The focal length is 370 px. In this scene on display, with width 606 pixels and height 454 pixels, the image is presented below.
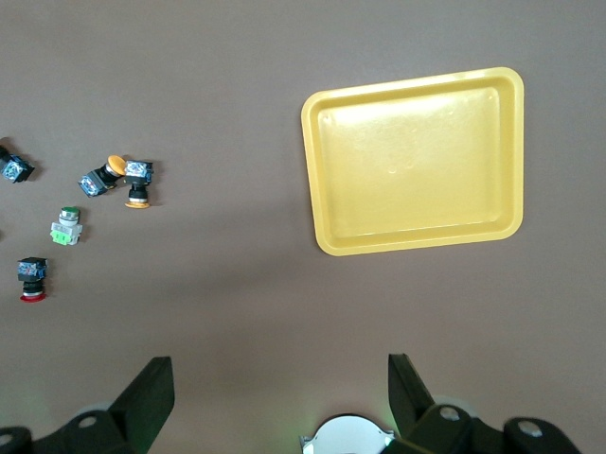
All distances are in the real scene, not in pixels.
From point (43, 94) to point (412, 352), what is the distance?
78.7 cm

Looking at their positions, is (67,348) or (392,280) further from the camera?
(67,348)

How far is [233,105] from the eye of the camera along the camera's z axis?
0.593 m

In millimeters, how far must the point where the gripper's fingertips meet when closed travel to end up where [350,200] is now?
474

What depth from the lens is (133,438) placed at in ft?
0.380

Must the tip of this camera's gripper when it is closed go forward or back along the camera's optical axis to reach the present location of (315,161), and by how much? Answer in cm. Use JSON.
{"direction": "forward", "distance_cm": 42.3}

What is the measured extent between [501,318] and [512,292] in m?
0.051

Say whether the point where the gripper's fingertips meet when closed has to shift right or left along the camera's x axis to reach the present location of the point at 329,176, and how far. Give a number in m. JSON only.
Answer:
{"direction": "right", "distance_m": 0.050}

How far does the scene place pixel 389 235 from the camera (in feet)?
2.039

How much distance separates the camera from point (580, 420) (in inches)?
27.12

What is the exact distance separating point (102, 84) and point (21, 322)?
49.3 cm

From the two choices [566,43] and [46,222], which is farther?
[46,222]

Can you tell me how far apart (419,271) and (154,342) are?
518 mm

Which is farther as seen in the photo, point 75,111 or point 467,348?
point 467,348

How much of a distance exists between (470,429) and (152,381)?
0.104 m

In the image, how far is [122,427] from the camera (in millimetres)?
112

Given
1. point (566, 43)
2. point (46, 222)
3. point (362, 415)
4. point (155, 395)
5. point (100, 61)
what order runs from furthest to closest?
point (362, 415)
point (46, 222)
point (100, 61)
point (566, 43)
point (155, 395)

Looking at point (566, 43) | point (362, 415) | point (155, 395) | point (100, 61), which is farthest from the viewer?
point (362, 415)

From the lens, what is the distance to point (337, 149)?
23.56 inches

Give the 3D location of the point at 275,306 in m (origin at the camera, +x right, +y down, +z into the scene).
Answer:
(-0.055, 0.144, 0.673)

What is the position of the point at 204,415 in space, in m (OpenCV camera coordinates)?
(-0.204, 0.381, 0.740)

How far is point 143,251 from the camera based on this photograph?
0.664 metres

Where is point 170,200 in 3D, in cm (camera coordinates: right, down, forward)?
(-23.4, -4.8, 63.8)

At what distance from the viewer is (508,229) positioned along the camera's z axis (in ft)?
1.931

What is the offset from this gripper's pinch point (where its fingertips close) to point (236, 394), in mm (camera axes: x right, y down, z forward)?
(-126, 271, 560)

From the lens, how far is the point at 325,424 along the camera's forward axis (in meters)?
0.717

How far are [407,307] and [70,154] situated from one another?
65.1cm
